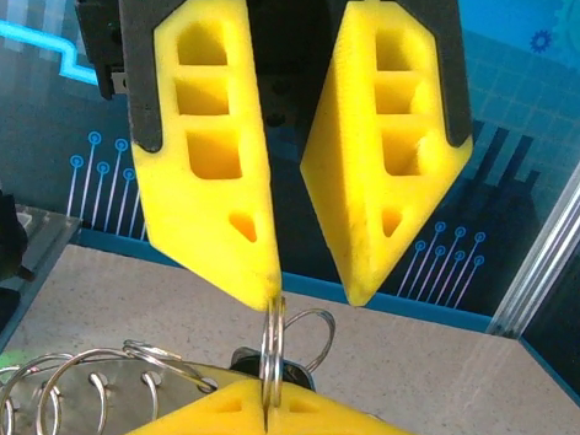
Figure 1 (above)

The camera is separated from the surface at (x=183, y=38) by 10 centimetres.
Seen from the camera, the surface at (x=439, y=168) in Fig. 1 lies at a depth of 10 centimetres.
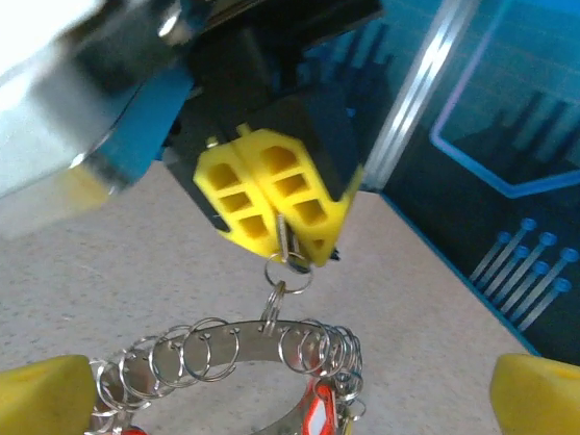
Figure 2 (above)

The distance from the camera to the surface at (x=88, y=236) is 45 centimetres.
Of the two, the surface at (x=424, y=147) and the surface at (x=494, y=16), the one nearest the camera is the surface at (x=494, y=16).
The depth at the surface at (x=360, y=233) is 68 centimetres.
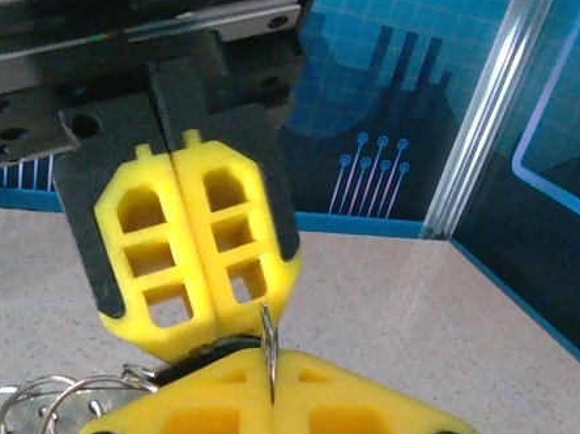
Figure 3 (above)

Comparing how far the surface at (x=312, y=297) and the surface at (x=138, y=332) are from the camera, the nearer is the surface at (x=138, y=332).
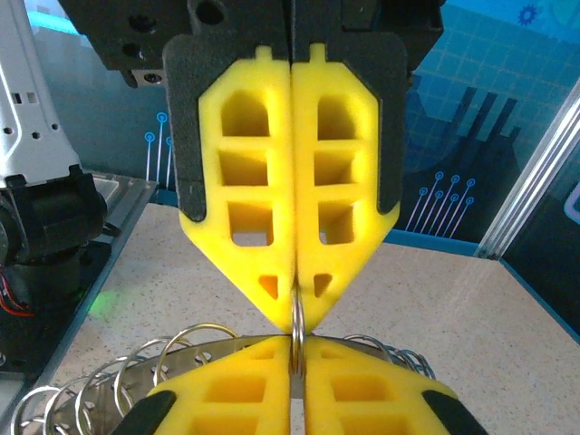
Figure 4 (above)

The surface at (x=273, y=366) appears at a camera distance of 7 centimetres.
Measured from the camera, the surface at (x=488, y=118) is 66 centimetres away.
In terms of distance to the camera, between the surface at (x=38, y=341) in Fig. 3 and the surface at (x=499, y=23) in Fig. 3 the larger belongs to the surface at (x=499, y=23) in Fig. 3.
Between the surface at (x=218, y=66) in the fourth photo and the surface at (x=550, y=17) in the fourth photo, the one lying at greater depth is the surface at (x=550, y=17) in the fourth photo.
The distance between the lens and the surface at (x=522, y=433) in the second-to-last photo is 49 centimetres.
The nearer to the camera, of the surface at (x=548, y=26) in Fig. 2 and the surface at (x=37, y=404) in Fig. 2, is the surface at (x=37, y=404) in Fig. 2.
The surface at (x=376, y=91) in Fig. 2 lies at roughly 81 centimetres from the camera.
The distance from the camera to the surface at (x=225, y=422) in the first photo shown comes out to 7 centimetres.
